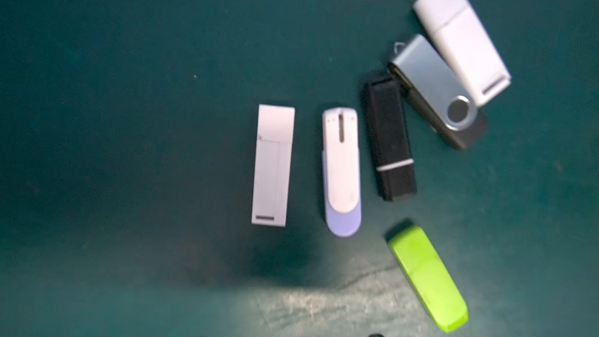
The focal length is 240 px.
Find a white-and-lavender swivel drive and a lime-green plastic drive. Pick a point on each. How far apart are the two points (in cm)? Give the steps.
White-and-lavender swivel drive: at (342, 172), depth ≈ 12.4 cm
Lime-green plastic drive: at (429, 278), depth ≈ 13.1 cm
Difference across the image ≈ 7.2 cm
Depth difference = 13.1 - 12.4 = 0.7 cm
Distance = sqrt(difference across the image^2 + depth difference^2) = sqrt(7.2^2 + 0.7^2) = 7.2 cm
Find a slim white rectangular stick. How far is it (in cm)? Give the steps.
Position in the image: (273, 165)
Edges: (255, 164), (290, 167)
Span in pixels = sqrt((290 - 255)^2 + (167 - 164)^2) = 35 px
Physical span ≈ 1.8 cm
Depth = focal length * physical span / span in pixels = 240 * 1.8 / 35 = 12.3 cm
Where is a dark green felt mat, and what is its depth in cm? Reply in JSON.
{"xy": [98, 156], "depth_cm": 13.1}
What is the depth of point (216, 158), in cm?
13.0
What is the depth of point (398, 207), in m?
0.13
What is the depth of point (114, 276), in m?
0.14
